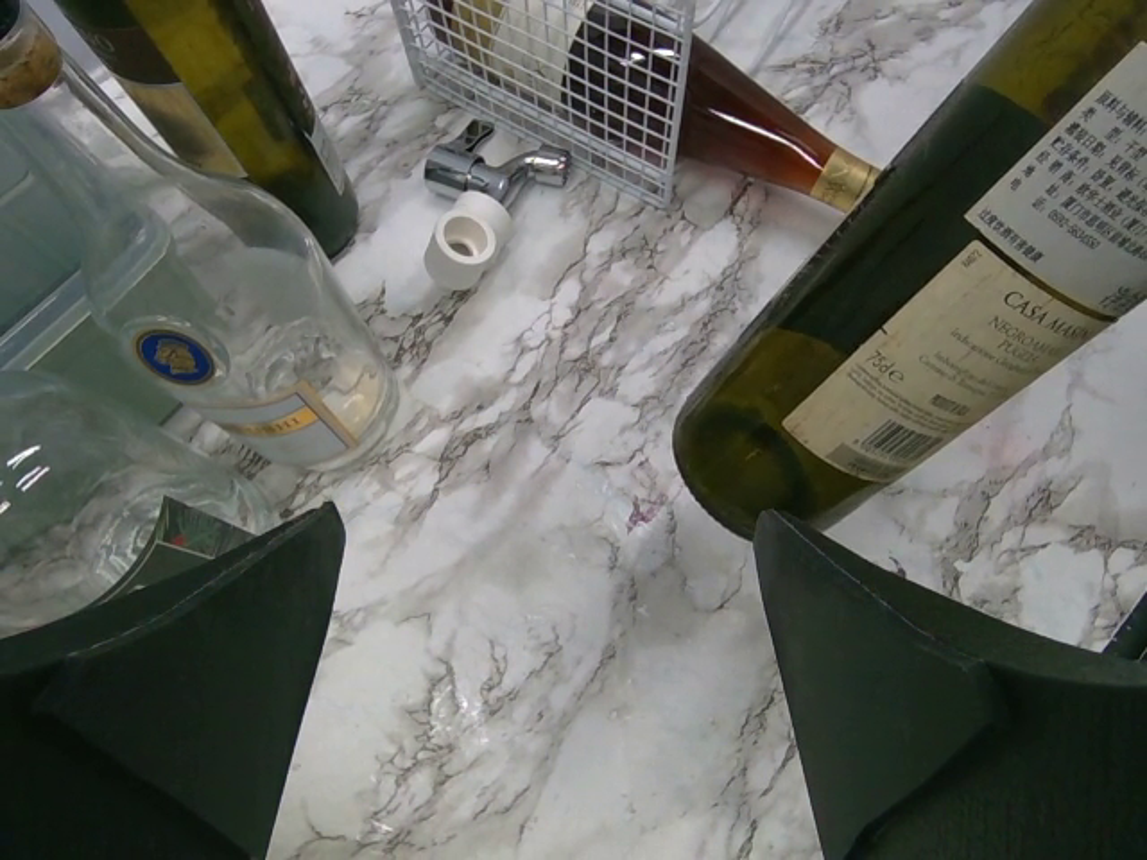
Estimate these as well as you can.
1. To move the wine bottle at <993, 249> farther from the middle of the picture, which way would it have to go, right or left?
Right
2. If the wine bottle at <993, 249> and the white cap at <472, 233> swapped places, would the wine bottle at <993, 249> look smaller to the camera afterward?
Yes
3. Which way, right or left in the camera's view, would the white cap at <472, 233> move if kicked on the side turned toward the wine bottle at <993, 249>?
Left
